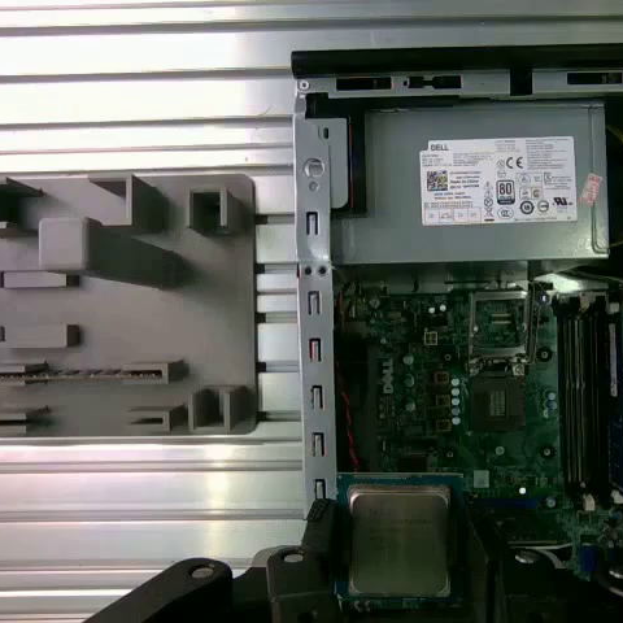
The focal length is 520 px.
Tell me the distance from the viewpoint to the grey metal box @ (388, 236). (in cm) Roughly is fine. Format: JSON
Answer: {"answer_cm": 26}
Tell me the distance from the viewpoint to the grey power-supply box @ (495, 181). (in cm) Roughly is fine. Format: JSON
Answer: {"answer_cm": 26}
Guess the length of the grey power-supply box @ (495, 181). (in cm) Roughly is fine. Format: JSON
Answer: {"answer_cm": 12}
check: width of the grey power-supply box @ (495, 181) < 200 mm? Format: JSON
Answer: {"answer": true}
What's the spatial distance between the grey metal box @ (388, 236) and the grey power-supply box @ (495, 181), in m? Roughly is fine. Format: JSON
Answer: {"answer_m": 0.06}
